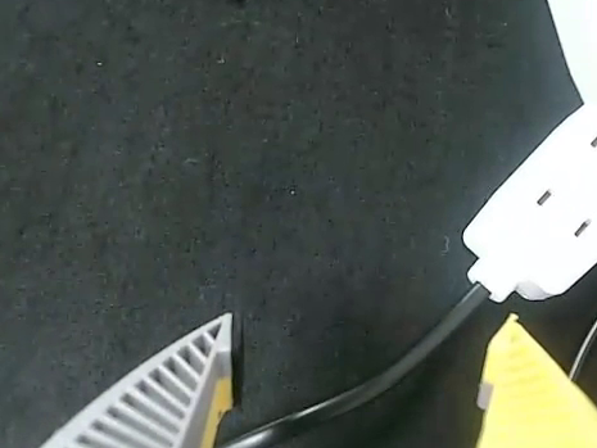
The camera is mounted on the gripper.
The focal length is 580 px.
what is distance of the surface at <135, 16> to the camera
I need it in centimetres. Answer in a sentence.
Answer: The surface at <135, 16> has a depth from the camera of 19.0 centimetres.
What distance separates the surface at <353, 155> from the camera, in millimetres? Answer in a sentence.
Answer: The depth of the surface at <353, 155> is 179 millimetres.
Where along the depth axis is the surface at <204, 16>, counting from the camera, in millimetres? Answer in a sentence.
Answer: Along the camera's viewing axis, the surface at <204, 16> is 190 millimetres out.
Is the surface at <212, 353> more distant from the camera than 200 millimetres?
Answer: No
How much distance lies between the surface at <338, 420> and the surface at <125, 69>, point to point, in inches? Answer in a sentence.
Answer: The surface at <338, 420> and the surface at <125, 69> are 4.9 inches apart.
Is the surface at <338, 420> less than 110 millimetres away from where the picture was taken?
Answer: No
